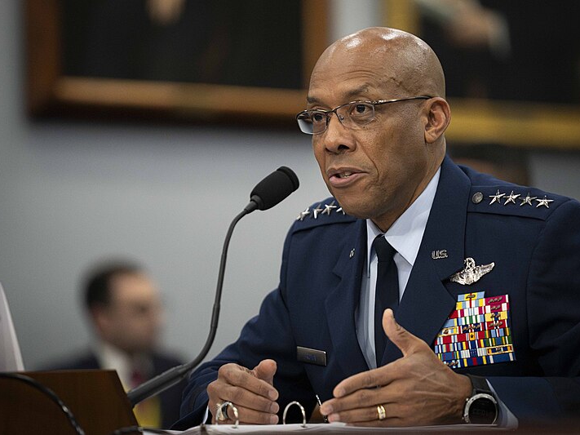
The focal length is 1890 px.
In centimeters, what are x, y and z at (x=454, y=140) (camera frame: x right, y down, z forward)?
(90, -42, 1037)

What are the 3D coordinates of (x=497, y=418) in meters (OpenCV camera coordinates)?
(0.43, 0.41, 3.91)

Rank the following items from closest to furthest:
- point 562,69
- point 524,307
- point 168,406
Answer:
1. point 524,307
2. point 168,406
3. point 562,69

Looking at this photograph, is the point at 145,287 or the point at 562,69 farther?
the point at 562,69

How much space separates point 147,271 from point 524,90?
2760 mm

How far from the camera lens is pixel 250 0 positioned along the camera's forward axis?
9.70 meters

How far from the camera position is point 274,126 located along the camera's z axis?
385 inches

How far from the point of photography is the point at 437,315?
462 cm

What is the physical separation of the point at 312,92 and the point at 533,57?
20.5 feet

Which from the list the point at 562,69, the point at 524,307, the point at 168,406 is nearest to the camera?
the point at 524,307

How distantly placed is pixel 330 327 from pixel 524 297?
677 mm

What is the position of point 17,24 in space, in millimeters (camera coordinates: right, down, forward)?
(-1273, -903, 8856)

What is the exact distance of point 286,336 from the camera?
208 inches

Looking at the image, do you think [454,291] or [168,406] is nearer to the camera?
[454,291]

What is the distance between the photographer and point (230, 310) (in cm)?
972

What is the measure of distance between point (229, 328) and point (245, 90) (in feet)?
4.00

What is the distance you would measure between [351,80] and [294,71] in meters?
5.02

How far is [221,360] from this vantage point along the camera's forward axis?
5.34 metres

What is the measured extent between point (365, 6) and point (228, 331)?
195 cm

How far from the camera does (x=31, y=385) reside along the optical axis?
143 inches

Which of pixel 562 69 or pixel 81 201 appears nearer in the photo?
pixel 81 201

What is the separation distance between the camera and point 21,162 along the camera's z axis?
350 inches

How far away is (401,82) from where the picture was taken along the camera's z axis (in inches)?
191
